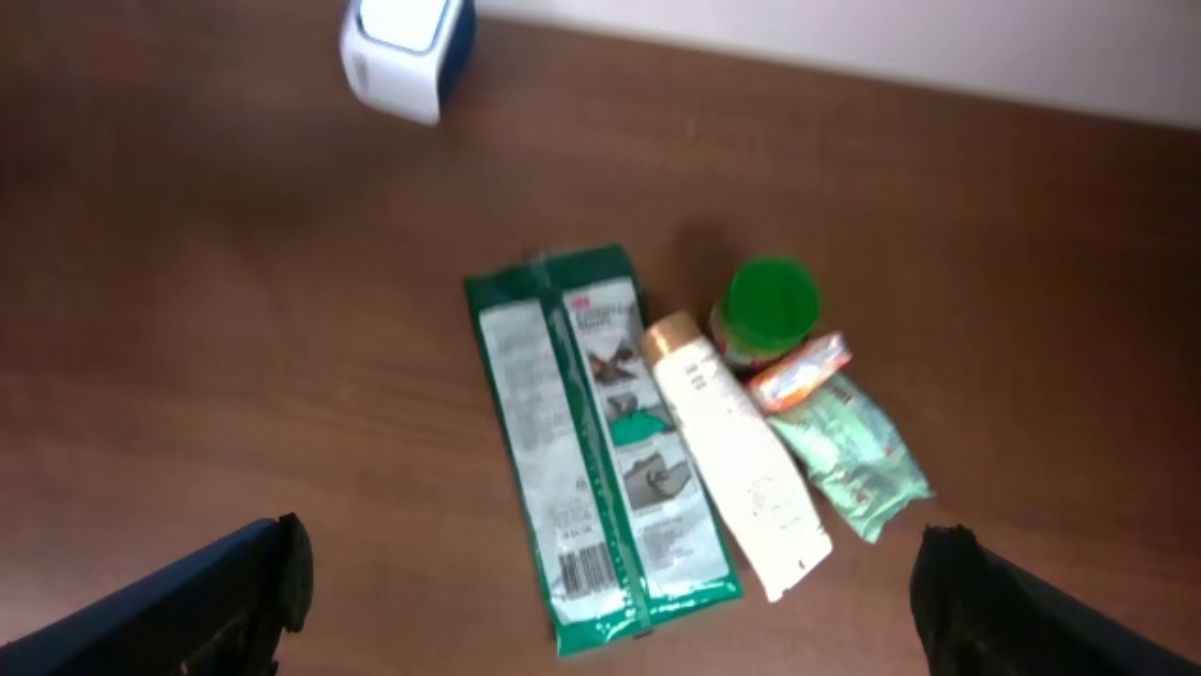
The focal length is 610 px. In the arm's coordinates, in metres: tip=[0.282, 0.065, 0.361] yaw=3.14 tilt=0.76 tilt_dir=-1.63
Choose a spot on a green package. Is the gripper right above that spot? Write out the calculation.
Green package: at (631, 560)
Spot straight below the gripper: (569, 549)
Error right in the picture ≈ 0.046 m
Error up in the picture ≈ -0.006 m
Picture right, in the arm's axes = (cos(yaw), sin(yaw)) = (cos(3.14), sin(3.14)) = (-1.000, 0.002)
Picture up, in the arm's axes = (-sin(yaw), cos(yaw)) = (-0.002, -1.000)
Move = error right * picture right + error up * picture up = 0.046 * (-1.000, 0.002) + (-0.006) * (-0.002, -1.000) = (-0.046, 0.006) m
Target = tip + move = (0.282, 0.065) + (-0.046, 0.006) = (0.236, 0.071) m
Length of the move = sqrt((-0.046)^2 + 0.006^2) = 0.046 m
Lined up (within 0.02 m)? 0.046 >= 0.02, so no
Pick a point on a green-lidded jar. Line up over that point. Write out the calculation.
Green-lidded jar: at (764, 312)
Spot straight below the gripper: (569, 549)
Error right in the picture ≈ 0.134 m
Error up in the picture ≈ 0.160 m
Picture right, in the arm's axes = (cos(yaw), sin(yaw)) = (cos(3.14), sin(3.14)) = (-1.000, 0.002)
Picture up, in the arm's axes = (-sin(yaw), cos(yaw)) = (-0.002, -1.000)
Move = error right * picture right + error up * picture up = 0.134 * (-1.000, 0.002) + 0.160 * (-0.002, -1.000) = (-0.134, -0.160) m
Target = tip + move = (0.282, 0.065) + (-0.134, -0.160) = (0.148, -0.095) m
Length of the move = sqrt((-0.134)^2 + (-0.160)^2) = 0.209 m
Lined up before the move (within 0.02 m)? 0.209 >= 0.02, so no
